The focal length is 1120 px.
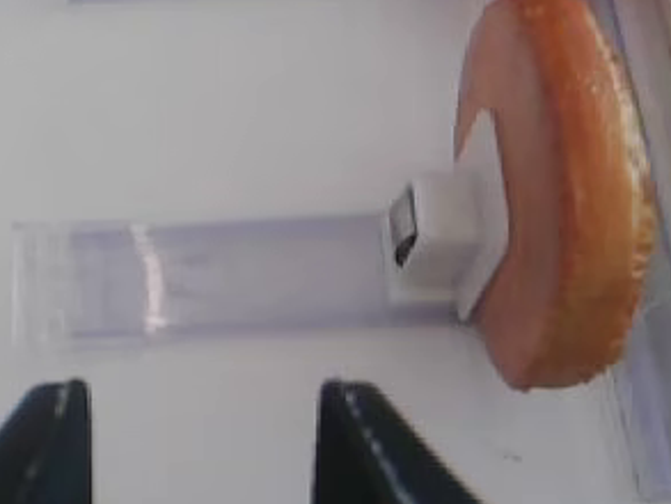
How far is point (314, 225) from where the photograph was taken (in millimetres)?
332

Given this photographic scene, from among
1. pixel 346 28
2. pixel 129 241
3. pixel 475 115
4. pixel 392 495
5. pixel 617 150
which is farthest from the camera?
pixel 346 28

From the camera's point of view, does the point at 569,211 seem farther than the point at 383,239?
No

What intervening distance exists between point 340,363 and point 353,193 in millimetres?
52

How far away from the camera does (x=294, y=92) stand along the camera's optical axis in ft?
1.142

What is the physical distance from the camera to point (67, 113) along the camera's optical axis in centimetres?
33.8

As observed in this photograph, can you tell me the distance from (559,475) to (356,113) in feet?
0.389

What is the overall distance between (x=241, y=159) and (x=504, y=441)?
109 millimetres

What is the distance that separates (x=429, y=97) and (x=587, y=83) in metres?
0.115

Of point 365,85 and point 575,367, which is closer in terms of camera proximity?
point 575,367

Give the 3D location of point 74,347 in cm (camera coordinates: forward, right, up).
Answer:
(31.3, -7.3, -2.7)

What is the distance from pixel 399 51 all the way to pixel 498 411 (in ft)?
0.379

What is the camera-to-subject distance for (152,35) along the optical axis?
0.350 m

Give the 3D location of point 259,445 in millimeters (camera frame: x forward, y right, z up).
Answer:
(308, -21, -52)

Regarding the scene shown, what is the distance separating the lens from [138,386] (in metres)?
0.311

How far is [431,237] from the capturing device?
0.288m

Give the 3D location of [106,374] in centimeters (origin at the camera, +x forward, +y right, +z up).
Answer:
(31.1, -6.4, -3.4)

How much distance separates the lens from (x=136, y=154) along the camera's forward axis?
33.5 centimetres

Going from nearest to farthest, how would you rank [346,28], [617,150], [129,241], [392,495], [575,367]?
[392,495] < [617,150] < [575,367] < [129,241] < [346,28]

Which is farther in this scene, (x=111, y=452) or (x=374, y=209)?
(x=374, y=209)

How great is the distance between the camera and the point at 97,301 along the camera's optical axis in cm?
31.8

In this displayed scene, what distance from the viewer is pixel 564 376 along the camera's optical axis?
0.265 metres

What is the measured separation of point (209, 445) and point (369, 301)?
6.1 centimetres
